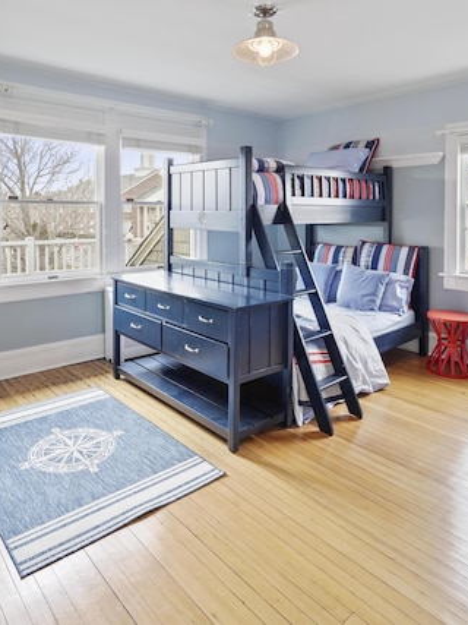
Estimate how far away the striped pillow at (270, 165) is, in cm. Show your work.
Endpoints: (252, 163), (293, 164)
Real size ≈ 28.1 cm
Apparent size = sqrt((293 - 252)^2 + (164 - 163)^2) = 41 px
Focal length ≈ 500 px
Distance = focal length * real size / apparent size = 500 * 28.1 / 41 = 342.7 cm
